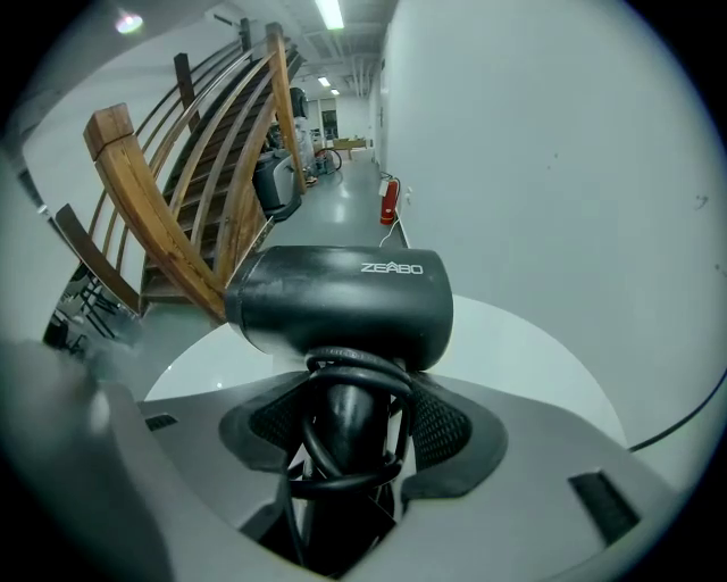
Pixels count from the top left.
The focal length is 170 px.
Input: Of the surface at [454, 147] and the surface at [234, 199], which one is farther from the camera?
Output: the surface at [234, 199]
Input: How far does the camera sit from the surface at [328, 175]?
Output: about 113.3 in
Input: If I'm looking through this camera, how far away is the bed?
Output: not in view
